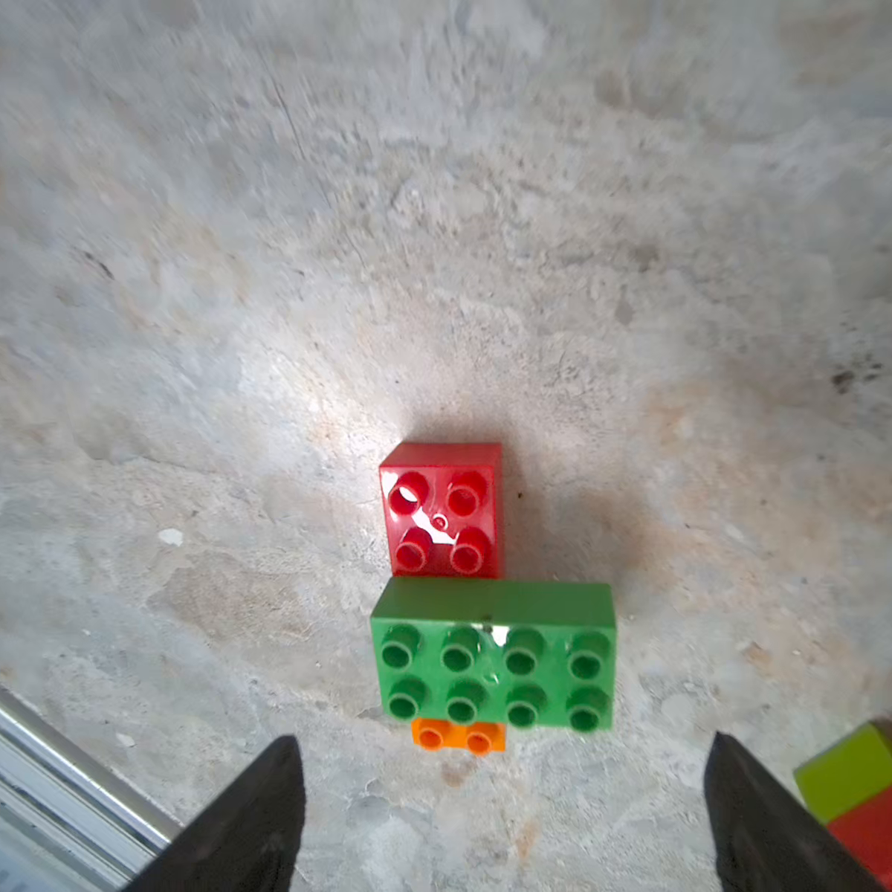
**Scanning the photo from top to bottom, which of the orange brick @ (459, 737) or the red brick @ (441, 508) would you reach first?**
The red brick

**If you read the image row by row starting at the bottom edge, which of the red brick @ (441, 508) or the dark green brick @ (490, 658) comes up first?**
The dark green brick

